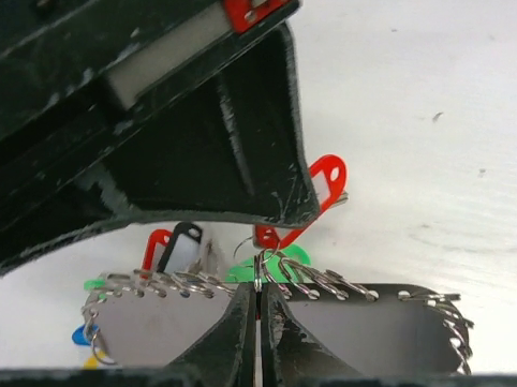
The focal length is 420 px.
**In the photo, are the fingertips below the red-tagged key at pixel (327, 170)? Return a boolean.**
True

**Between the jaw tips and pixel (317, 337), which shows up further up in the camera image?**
The jaw tips

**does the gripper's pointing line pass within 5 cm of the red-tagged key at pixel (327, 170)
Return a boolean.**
True

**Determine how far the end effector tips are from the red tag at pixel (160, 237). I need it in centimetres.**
9.8

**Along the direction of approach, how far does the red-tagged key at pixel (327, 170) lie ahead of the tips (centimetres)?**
5.1

